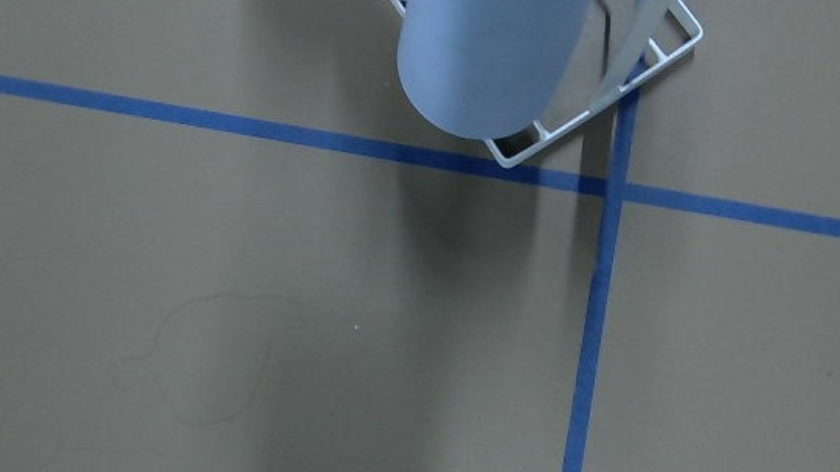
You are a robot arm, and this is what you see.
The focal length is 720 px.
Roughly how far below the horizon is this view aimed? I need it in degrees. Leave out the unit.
81
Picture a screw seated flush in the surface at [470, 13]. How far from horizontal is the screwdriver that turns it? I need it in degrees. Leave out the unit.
24
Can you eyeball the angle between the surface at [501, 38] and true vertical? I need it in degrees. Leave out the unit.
20
